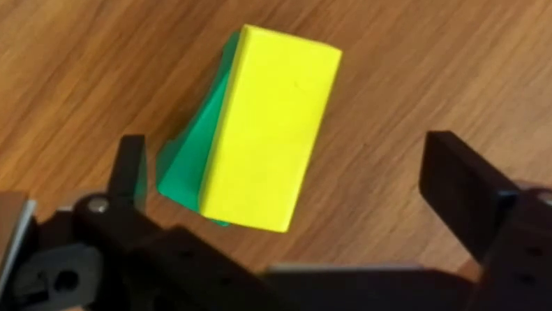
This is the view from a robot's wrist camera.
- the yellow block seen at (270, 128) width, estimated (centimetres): 3.1
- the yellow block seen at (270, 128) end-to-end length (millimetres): 62
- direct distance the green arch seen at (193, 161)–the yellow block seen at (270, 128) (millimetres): 31
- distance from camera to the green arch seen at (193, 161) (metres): 0.175
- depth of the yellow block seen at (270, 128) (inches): 6.3
